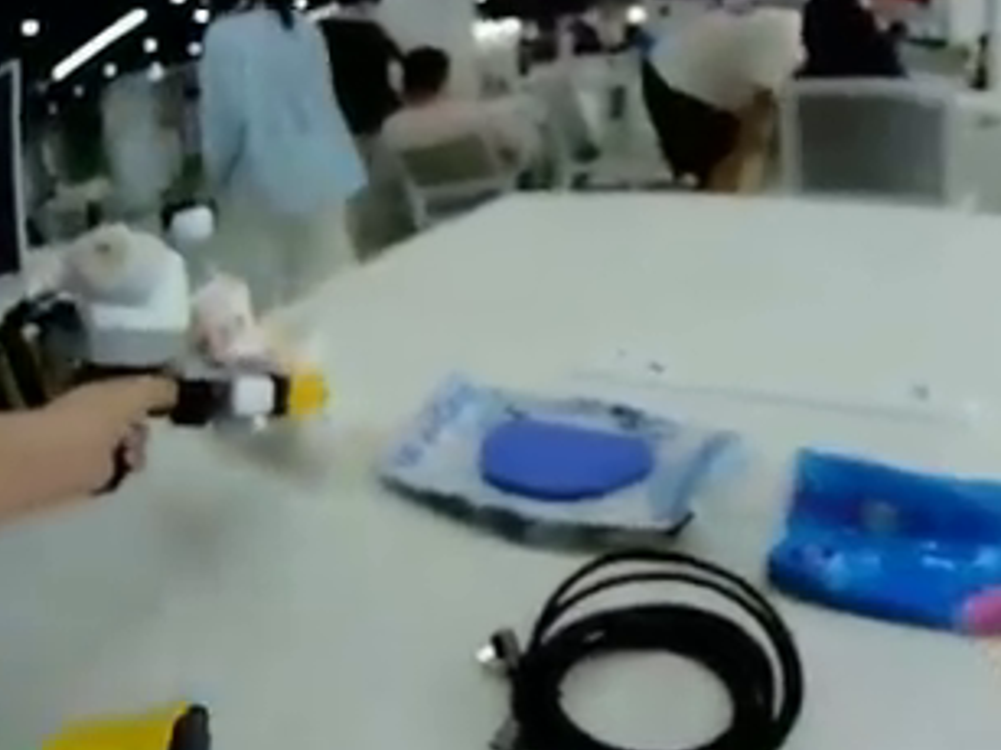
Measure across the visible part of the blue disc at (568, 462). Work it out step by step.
Actual span ≈ 10.1 cm
Opposite edges: (480, 453), (649, 471)
Apparent span = √((649 - 480)² + (471 - 453)²) = 170 px
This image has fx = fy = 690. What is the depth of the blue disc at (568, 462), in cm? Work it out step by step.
Depth = focal length × actual span / apparent span = 690 × 10.1 / 170 = 41.0 cm
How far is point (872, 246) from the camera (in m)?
0.733
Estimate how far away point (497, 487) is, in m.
0.383
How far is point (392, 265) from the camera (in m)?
0.851
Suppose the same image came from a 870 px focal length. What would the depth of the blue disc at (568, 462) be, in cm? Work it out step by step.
Depth = focal length × actual span / apparent span = 870 × 10.1 / 170 = 51.7 cm
